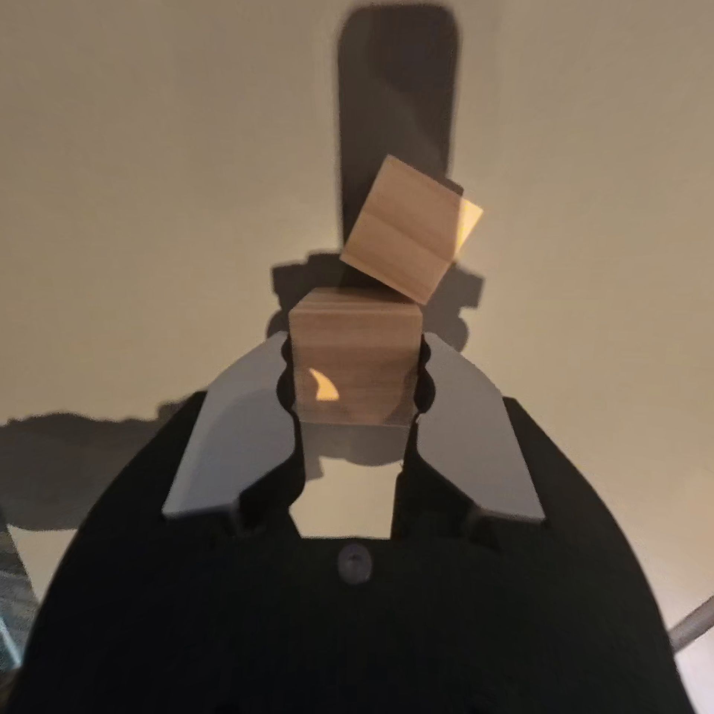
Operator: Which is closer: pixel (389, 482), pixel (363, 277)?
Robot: pixel (363, 277)
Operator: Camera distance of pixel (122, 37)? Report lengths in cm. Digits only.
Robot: 12.5
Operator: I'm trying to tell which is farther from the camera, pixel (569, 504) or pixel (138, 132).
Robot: pixel (138, 132)
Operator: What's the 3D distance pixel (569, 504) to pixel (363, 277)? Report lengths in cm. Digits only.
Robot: 12.5
